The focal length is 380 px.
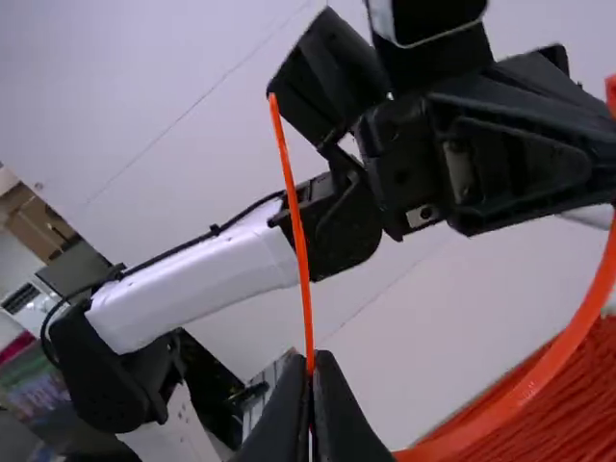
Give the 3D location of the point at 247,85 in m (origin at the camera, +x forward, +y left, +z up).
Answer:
(0.772, 0.126, 0.308)

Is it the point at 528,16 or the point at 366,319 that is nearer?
the point at 528,16

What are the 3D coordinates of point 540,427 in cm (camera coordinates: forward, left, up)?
(45.3, -28.0, -23.3)

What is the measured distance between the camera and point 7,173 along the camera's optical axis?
257.5 centimetres

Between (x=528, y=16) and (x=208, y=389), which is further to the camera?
(x=208, y=389)

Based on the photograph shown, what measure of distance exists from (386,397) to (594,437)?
1.031ft

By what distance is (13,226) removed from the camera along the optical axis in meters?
2.607

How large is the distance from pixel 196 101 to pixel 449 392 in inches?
27.90

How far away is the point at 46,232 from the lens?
8.572 ft

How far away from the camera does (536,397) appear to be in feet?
1.576

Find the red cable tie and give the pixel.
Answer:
(302, 250)

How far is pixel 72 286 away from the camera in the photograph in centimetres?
152.3

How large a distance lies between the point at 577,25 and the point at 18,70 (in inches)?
38.10

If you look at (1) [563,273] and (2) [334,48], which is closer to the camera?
(2) [334,48]

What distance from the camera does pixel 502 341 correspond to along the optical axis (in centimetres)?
59.1

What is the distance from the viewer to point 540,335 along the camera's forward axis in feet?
1.820

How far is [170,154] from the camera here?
0.788m

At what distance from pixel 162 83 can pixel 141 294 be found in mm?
596
